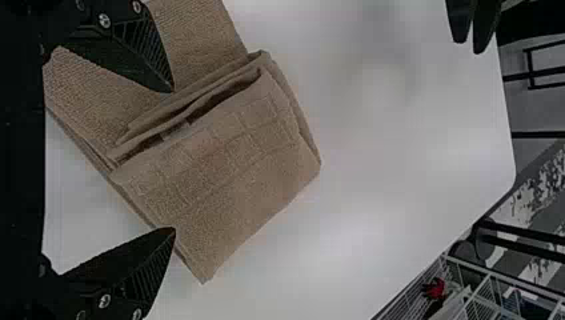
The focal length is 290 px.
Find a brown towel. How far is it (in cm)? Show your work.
Location: (203, 151)
Opposite edges: (112, 183), (255, 53)
Size in pixels = sqrt((255 - 112)**2 + (183 - 53)**2) = 193 px
Real size ~ 17.9 cm
Distance from the camera = focal length * real size / size in pixels = 290 * 17.9 / 193 = 26.9 cm
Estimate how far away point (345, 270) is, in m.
0.409
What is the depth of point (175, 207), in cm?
26.8
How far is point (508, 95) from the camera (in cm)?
220.1
